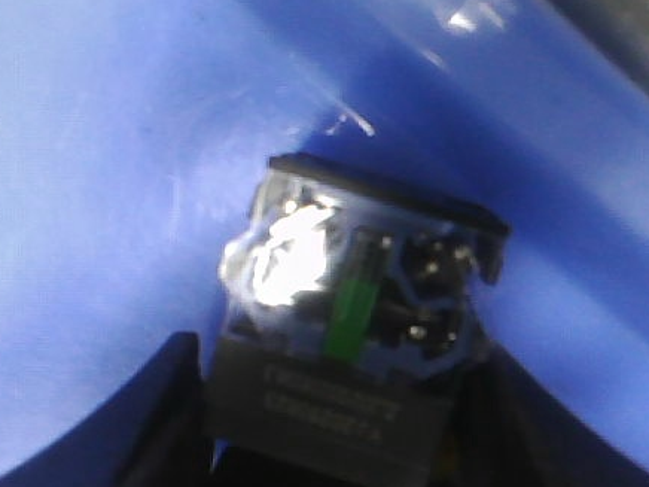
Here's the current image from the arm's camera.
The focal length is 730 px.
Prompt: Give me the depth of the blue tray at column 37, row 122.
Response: 12.5 cm

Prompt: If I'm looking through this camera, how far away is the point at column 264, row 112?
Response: 11.8 cm

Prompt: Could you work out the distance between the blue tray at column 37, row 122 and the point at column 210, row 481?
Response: 6.6 cm

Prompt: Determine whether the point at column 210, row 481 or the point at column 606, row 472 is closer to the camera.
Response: the point at column 606, row 472

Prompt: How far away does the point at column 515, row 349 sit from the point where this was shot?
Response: 12.0 cm

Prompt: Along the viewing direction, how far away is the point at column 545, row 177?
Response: 10.1 cm

